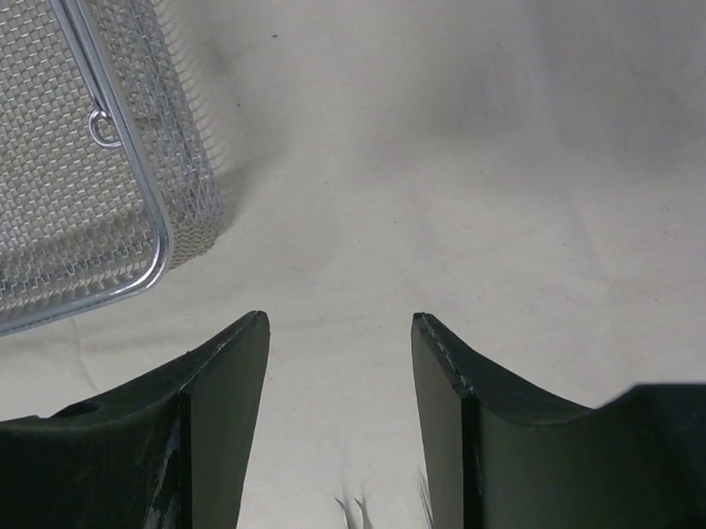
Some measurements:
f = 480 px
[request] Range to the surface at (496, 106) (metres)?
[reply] Roughly 0.209 m.
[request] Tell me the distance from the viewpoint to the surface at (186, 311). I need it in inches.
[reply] Roughly 10.7 in.
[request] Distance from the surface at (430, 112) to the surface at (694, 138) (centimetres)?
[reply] Roughly 10.9 cm.
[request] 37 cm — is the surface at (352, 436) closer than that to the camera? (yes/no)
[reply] Yes.
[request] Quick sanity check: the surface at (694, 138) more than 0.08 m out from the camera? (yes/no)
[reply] Yes.
